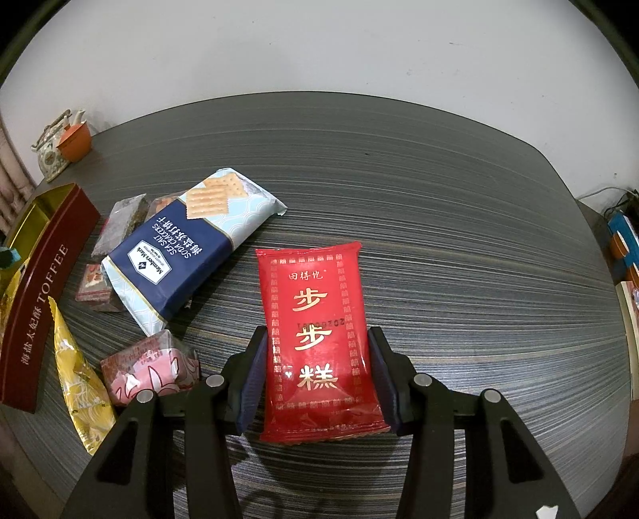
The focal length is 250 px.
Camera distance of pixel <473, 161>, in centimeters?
22.2 centimeters.
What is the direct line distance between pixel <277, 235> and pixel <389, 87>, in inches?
12.6 inches.
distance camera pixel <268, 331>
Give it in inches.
4.5 inches.
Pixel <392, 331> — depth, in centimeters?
13.0 centimeters.
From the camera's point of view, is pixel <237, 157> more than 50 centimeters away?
Nope.
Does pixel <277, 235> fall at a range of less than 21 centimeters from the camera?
Yep.
